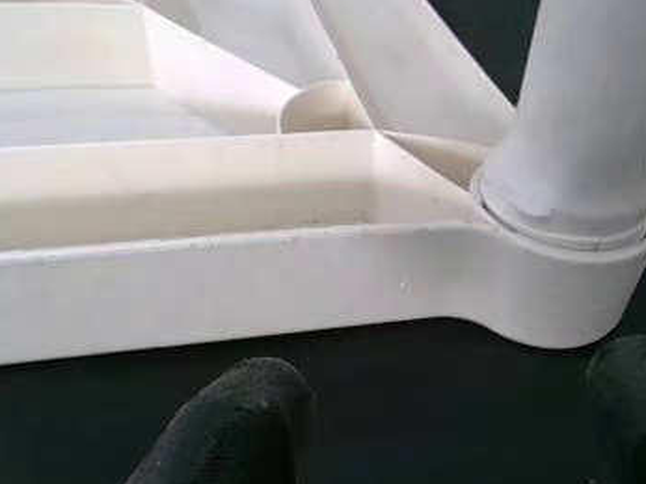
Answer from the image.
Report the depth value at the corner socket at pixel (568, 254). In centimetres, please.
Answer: Close to 19.2 centimetres.
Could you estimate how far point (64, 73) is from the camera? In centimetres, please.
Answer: Looks like 30.8 centimetres.
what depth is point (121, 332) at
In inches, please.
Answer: Depth: 8.0 inches.
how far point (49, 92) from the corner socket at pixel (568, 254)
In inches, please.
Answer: Best guess: 8.4 inches.
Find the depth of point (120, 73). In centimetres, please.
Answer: Around 31.1 centimetres.
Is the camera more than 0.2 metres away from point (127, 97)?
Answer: Yep.
